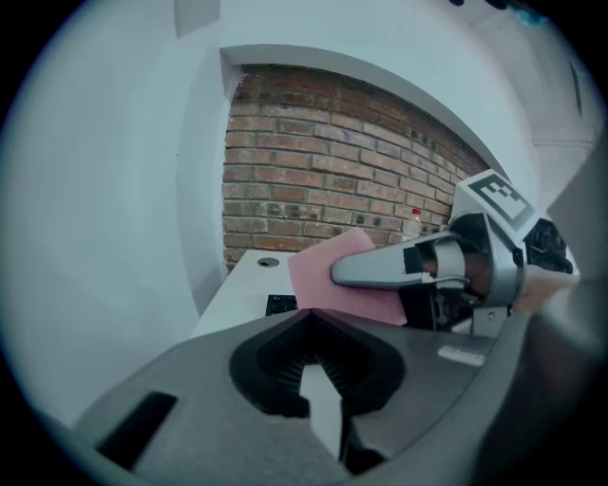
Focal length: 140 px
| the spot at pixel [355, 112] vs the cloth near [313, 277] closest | the cloth near [313, 277] |
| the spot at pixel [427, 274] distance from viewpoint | 3.1 inches |
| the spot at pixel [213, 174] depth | 15.3 inches |
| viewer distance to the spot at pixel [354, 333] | 2.7 inches |
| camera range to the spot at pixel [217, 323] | 8.0 inches |
